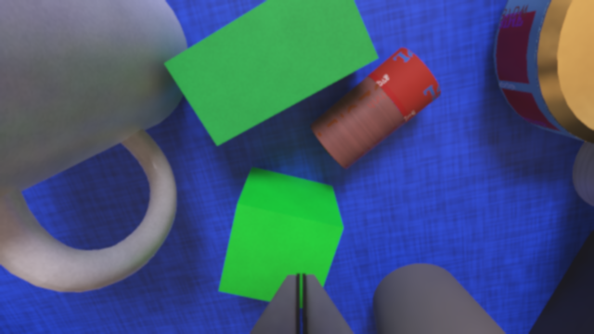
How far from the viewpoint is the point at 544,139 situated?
15.6 centimetres

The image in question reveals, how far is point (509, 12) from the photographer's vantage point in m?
0.129

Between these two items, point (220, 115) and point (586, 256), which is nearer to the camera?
point (220, 115)

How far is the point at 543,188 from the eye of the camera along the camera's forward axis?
165 millimetres

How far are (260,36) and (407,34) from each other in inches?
2.85

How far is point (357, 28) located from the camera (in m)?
0.104

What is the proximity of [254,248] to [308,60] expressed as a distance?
0.244ft

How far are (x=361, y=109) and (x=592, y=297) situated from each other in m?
0.162

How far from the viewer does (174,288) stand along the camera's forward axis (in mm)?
186

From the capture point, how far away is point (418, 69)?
12.1cm

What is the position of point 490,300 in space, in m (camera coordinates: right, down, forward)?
(0.115, 0.079, 0.189)

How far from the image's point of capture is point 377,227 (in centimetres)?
17.3

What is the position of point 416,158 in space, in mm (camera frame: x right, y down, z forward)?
(60, -4, 159)

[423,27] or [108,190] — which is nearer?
[423,27]

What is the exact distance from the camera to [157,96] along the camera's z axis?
11.8cm

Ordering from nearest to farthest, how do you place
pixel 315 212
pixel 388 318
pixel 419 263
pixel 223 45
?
pixel 223 45
pixel 315 212
pixel 388 318
pixel 419 263
